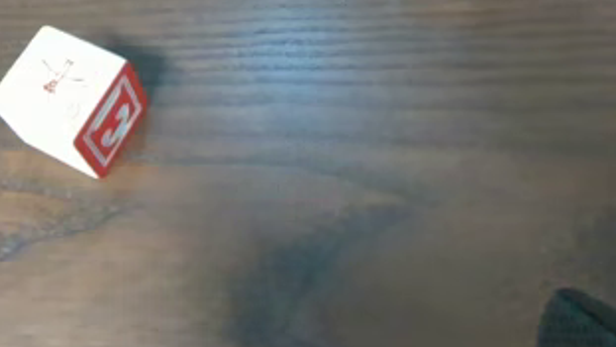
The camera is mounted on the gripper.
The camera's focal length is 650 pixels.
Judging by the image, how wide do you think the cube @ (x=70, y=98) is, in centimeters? Somewhere near 4.0 centimeters.
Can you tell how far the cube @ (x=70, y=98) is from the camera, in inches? It's 7.1 inches away.
